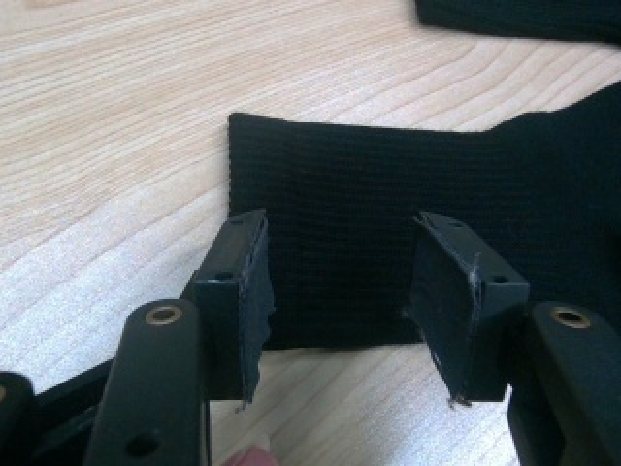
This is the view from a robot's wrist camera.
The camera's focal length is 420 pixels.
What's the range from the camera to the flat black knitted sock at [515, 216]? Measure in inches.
5.6in.
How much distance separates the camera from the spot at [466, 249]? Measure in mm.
Approximately 79mm.
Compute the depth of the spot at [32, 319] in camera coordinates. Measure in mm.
I'd say 108mm.
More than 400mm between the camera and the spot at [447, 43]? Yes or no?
no
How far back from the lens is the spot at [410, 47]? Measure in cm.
Its depth is about 17.5cm.
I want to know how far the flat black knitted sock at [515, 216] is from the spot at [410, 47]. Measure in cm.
The distance is about 8.3cm.
